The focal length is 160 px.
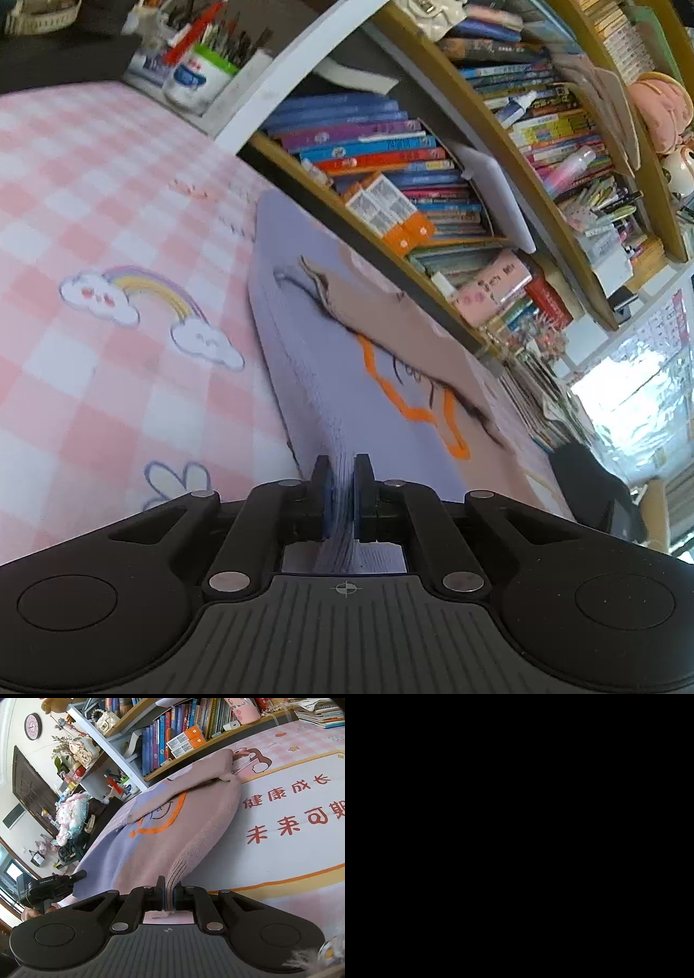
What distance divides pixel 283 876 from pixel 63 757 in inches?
59.99

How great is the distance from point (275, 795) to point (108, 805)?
0.79m

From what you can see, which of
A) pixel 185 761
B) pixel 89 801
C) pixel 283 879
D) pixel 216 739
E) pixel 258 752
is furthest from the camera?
pixel 89 801

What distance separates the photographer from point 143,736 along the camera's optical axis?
60.8 centimetres

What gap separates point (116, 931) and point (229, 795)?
192 mm

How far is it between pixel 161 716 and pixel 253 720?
36.1 cm

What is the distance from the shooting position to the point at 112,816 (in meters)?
0.79

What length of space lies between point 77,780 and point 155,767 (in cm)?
56.0

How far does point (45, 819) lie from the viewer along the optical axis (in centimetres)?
193.2

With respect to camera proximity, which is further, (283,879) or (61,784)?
(61,784)

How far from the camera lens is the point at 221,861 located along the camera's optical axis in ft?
0.53

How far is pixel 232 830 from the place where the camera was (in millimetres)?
178

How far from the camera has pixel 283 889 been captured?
0.318 feet

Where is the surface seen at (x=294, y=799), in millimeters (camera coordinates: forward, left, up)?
(142, -150, 50)

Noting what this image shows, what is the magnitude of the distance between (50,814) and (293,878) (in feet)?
7.83

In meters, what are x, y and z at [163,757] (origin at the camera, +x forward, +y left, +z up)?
(0.654, 0.017, 0.379)

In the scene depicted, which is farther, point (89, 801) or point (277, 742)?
point (89, 801)

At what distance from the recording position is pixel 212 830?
0.507ft

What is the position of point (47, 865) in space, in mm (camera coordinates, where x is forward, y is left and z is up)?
(2102, 1975, -385)

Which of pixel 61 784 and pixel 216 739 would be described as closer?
pixel 216 739

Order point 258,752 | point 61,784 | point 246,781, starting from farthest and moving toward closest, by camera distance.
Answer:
1. point 61,784
2. point 258,752
3. point 246,781

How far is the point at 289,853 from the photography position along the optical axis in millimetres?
112

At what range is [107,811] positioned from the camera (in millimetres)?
786
